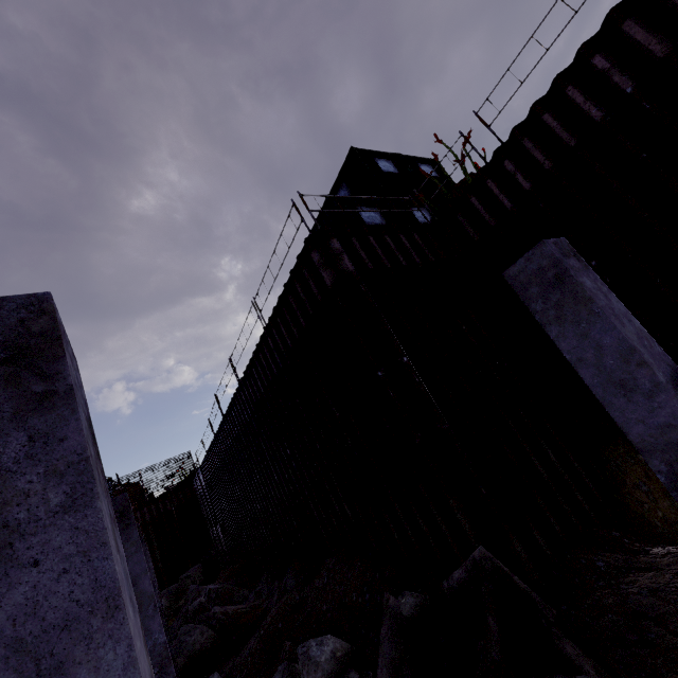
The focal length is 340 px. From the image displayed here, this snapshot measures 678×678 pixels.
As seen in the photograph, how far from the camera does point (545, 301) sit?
399cm

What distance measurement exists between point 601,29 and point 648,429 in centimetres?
687

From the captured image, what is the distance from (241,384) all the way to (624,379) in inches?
451

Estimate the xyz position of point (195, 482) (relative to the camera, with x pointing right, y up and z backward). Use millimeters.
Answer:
(-11512, -11512, -27188)

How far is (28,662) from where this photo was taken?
34.4 inches

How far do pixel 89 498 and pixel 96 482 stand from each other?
7 centimetres

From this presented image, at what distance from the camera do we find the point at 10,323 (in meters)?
1.25

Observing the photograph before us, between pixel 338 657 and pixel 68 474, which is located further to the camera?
pixel 338 657

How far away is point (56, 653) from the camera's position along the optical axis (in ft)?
2.96

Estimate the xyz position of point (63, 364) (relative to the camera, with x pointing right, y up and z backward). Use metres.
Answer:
(-1.02, -0.10, -1.25)

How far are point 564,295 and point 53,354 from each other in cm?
445

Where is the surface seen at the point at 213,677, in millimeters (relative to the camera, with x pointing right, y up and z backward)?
(-2562, -6907, -6918)

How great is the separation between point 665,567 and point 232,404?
13155mm

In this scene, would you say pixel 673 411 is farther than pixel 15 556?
Yes

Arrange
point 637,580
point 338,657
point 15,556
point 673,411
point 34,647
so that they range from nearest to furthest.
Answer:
1. point 34,647
2. point 15,556
3. point 673,411
4. point 637,580
5. point 338,657

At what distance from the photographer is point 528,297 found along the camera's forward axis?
4.14m

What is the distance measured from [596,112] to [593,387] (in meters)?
5.39

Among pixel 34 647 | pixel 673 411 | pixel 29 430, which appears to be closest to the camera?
pixel 34 647

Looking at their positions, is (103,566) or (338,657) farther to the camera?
(338,657)

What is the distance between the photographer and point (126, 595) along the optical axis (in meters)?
1.12

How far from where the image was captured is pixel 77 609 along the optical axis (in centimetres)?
96

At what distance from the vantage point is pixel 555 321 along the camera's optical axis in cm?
395

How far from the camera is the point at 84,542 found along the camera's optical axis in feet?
3.38
